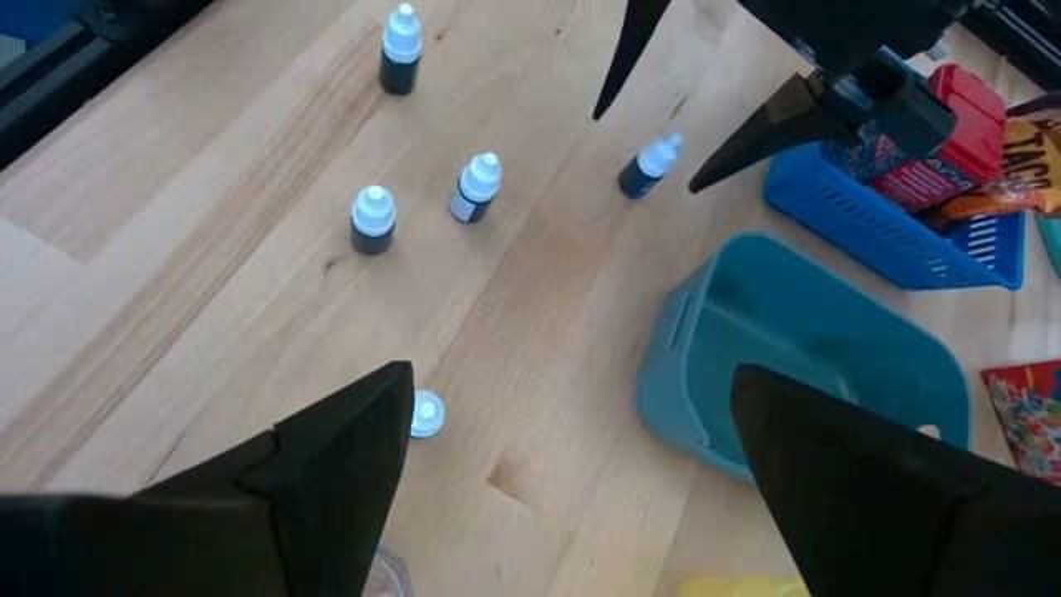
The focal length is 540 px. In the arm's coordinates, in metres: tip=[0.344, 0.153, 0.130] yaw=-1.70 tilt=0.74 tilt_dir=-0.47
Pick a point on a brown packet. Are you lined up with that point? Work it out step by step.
Brown packet: at (1025, 189)
Going straight down, the gripper lands at: (455, 438)
Offset right in the image ≈ 0.311 m
Offset up in the image ≈ 0.142 m
Image right, in the arm's axes = (cos(yaw), sin(yaw)) = (cos(-1.70), sin(-1.70)) = (-0.129, -0.992)
Image up, in the arm's axes = (-sin(yaw), cos(yaw)) = (0.992, -0.129)
Move = offset right × image right + offset up × image up = 0.311 × (-0.129, -0.992) + 0.142 × (0.992, -0.129) = (0.101, -0.327) m
New position = tip + move = (0.344, 0.153) + (0.101, -0.327) = (0.445, -0.174) m
Distance to move = √(0.101² + (-0.327)²) = 0.342 m
Lined up (within 0.02 m)? 0.342 ≥ 0.02, so no
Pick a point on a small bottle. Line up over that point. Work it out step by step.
Small bottle: at (654, 160)
Going straight down, the gripper lands at: (455, 438)
Offset right in the image ≈ 0.090 m
Offset up in the image ≈ 0.140 m
Image right, in the arm's axes = (cos(yaw), sin(yaw)) = (cos(-1.70), sin(-1.70)) = (-0.129, -0.992)
Image up, in the arm's axes = (-sin(yaw), cos(yaw)) = (0.992, -0.129)
Move = offset right × image right + offset up × image up = 0.090 × (-0.129, -0.992) + 0.140 × (0.992, -0.129) = (0.127, -0.107) m
New position = tip + move = (0.344, 0.153) + (0.127, -0.107) = (0.471, 0.046) m
Distance to move = √(0.127² + (-0.107)²) = 0.166 m
Lined up before the move (within 0.02 m)? 0.166 ≥ 0.02, so no
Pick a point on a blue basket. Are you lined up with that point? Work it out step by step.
Blue basket: at (874, 242)
Going straight down, the gripper lands at: (455, 438)
Offset right in the image ≈ 0.242 m
Offset up in the image ≈ 0.118 m
Image right, in the arm's axes = (cos(yaw), sin(yaw)) = (cos(-1.70), sin(-1.70)) = (-0.129, -0.992)
Image up, in the arm's axes = (-sin(yaw), cos(yaw)) = (0.992, -0.129)
Move = offset right × image right + offset up × image up = 0.242 × (-0.129, -0.992) + 0.118 × (0.992, -0.129) = (0.086, -0.255) m
New position = tip + move = (0.344, 0.153) + (0.086, -0.255) = (0.430, -0.102) m
Distance to move = √(0.086² + (-0.255)²) = 0.269 m
Lined up (within 0.02 m)? 0.269 ≥ 0.02, so no
